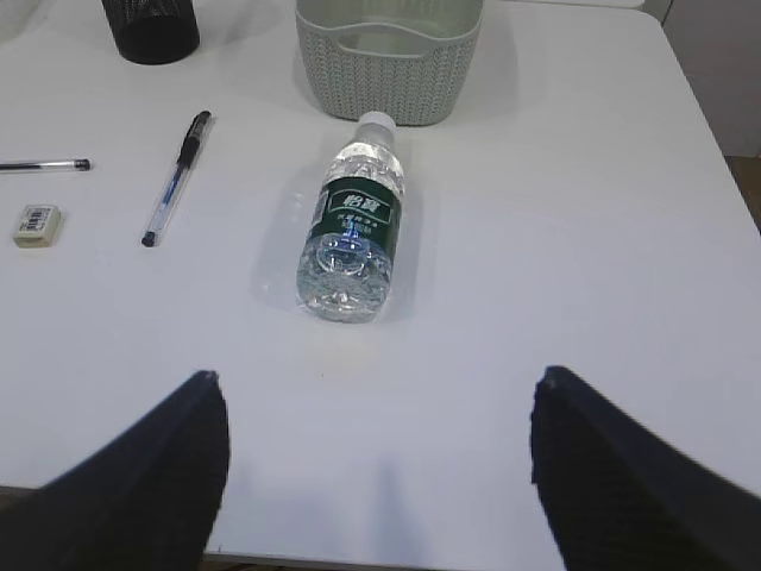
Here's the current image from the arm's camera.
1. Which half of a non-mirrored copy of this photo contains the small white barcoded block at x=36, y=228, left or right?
left
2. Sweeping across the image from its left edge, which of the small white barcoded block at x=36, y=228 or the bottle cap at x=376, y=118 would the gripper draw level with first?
the small white barcoded block
